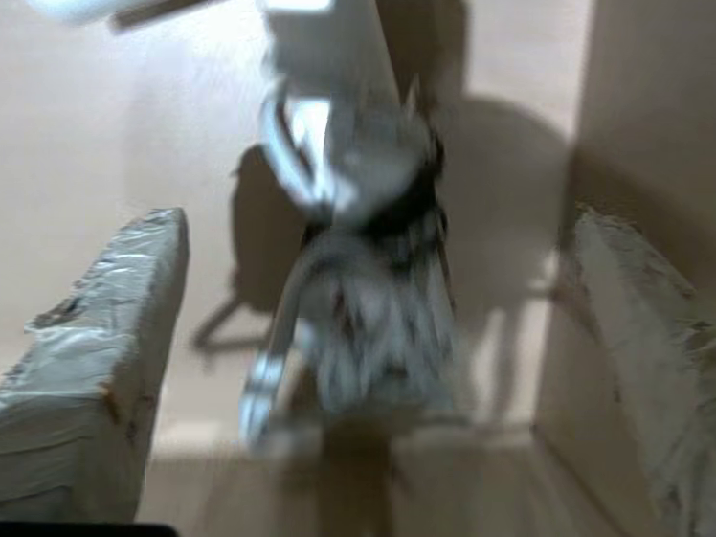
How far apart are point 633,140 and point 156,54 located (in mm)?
335

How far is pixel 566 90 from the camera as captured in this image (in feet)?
1.56

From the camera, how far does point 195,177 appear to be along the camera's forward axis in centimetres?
47.8

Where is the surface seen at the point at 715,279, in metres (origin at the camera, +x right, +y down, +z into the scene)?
(0.184, 0.005, 0.323)

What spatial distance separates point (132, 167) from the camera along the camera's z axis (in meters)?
0.47

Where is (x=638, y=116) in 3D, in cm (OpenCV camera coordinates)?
(17.5, -9.5, 39.0)

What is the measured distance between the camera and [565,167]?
0.50 meters

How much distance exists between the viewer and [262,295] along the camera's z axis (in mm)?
516

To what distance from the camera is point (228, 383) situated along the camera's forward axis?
543 millimetres

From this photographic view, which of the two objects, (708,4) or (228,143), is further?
(228,143)

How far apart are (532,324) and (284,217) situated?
233mm

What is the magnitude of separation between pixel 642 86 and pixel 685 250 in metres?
0.11

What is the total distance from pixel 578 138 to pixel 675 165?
128 mm

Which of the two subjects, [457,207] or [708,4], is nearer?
[708,4]

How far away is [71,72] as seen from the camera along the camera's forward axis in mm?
442

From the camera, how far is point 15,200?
1.543ft

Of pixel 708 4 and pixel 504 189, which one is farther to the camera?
pixel 504 189
